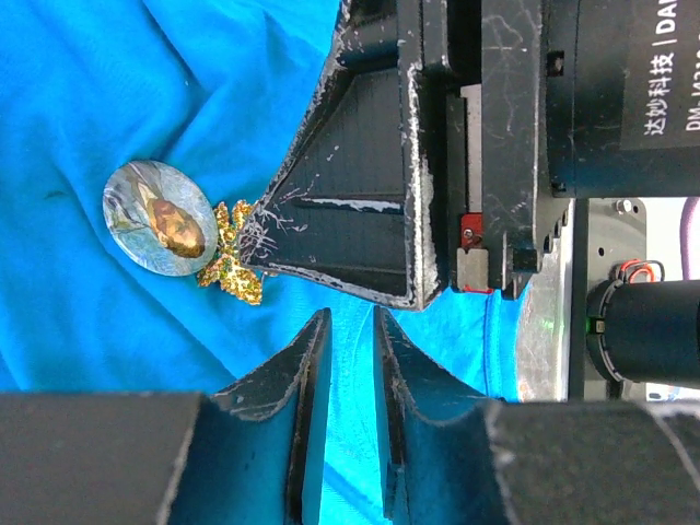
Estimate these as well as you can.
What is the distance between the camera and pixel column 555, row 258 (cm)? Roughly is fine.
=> 27 centimetres
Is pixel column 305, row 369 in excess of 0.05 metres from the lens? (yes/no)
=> yes
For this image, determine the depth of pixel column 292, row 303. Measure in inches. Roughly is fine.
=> 7 inches
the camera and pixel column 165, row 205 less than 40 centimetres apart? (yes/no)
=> yes
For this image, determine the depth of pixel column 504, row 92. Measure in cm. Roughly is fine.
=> 8 centimetres
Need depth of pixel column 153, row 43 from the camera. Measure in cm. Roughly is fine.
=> 16 centimetres
